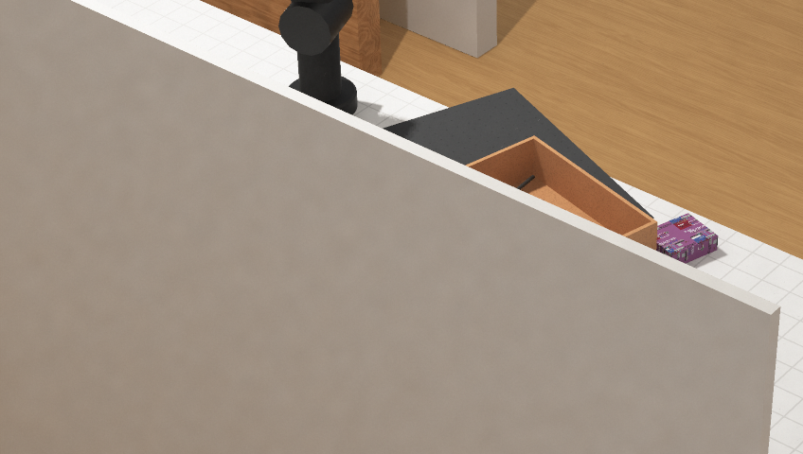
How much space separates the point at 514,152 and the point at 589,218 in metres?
0.162

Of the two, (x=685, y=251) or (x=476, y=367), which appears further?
(x=685, y=251)

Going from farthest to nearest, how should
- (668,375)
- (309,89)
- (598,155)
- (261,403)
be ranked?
(598,155)
(309,89)
(261,403)
(668,375)

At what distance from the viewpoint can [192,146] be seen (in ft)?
10.175

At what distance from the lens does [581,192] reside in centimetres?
352.4

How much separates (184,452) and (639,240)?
78.1 cm

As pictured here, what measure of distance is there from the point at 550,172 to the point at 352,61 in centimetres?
184.8

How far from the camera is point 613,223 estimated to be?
11.426 ft

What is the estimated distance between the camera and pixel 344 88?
380.0 centimetres

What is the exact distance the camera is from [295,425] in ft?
10.695

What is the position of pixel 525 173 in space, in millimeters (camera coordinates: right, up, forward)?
(198, 86, 3612)

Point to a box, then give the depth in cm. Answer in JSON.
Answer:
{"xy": [686, 238], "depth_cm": 343.1}

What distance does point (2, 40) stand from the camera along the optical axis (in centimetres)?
329.7

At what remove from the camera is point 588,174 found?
3498 mm

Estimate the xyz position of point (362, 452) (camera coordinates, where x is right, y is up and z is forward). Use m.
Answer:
(-0.056, -0.319, 3.179)

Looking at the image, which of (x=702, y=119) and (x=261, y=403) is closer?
(x=261, y=403)

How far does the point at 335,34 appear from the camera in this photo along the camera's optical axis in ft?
12.102

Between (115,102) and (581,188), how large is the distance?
0.775m
